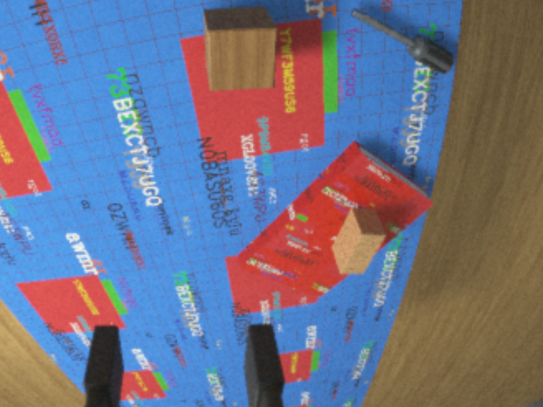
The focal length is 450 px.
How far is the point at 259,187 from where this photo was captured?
0.487m

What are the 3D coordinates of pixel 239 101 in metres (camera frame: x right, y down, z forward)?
(-0.028, -0.093, 0.409)

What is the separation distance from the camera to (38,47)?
0.331 metres

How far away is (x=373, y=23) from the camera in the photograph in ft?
1.183

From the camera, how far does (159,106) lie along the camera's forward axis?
397 millimetres

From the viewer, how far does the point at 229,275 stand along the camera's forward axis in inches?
23.04

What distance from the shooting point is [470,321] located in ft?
7.426

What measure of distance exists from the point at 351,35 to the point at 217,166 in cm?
18.5

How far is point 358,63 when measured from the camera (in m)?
0.403

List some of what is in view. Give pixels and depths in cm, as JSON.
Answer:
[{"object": "book", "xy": [323, 217], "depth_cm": 50.6}, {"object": "box", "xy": [358, 240], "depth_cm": 48.0}, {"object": "block", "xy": [240, 48], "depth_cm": 32.0}, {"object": "screwdriver", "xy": [413, 45], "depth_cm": 38.1}]

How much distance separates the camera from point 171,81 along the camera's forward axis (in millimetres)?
382

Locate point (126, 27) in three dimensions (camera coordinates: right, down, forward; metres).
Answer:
(-0.115, -0.145, 0.338)
